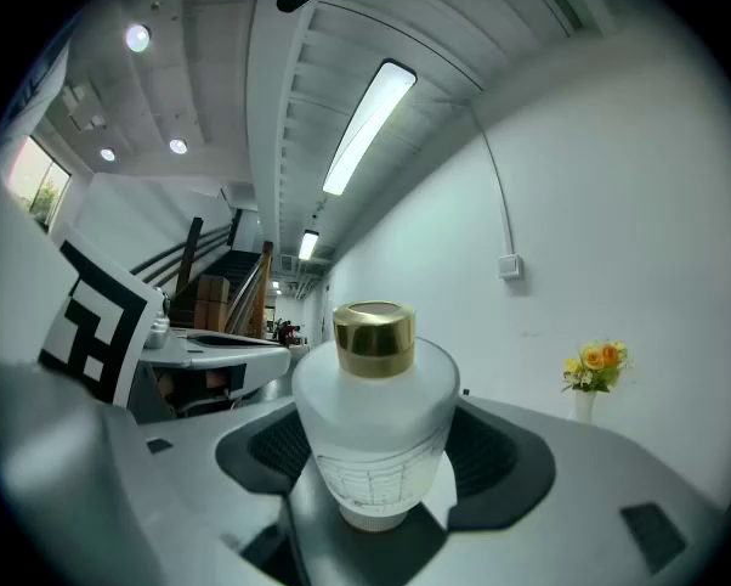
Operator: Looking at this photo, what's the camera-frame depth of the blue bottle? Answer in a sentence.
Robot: I can't answer that: there isn't a blue bottle in the photo.
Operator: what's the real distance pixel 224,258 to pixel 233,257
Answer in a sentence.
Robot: The real-world distance between pixel 224,258 and pixel 233,257 is approximately 0.23 meters.
